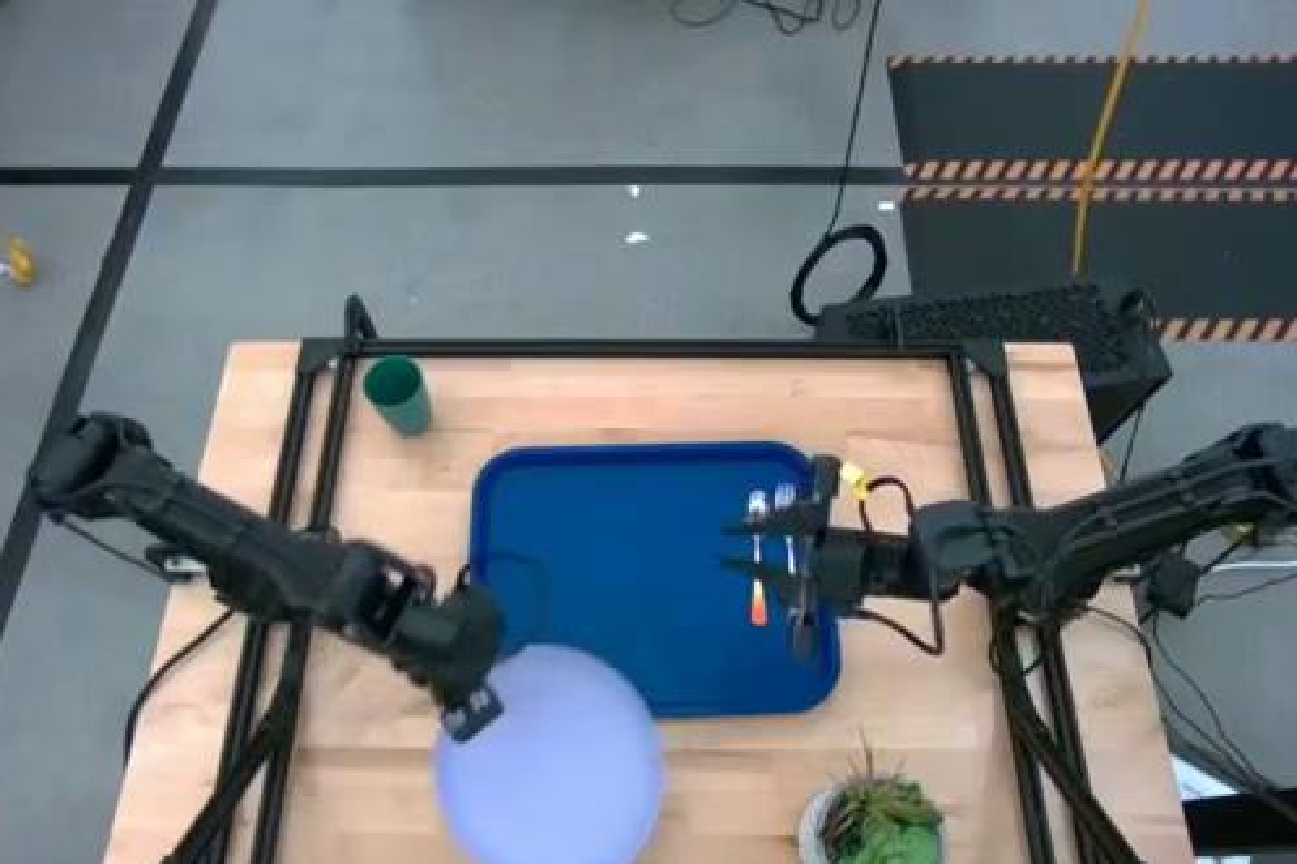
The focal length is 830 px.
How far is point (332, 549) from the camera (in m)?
0.682
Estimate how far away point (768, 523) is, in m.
0.724
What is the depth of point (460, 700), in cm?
78.5
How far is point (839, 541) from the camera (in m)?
0.660
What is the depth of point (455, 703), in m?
0.785
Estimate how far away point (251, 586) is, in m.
0.879
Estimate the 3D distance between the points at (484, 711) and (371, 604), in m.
0.158
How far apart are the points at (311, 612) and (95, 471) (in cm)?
22.4
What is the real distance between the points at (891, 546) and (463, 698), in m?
0.417
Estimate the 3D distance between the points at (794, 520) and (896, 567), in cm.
9.5
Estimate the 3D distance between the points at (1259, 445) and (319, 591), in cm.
80.0
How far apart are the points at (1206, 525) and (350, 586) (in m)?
0.761
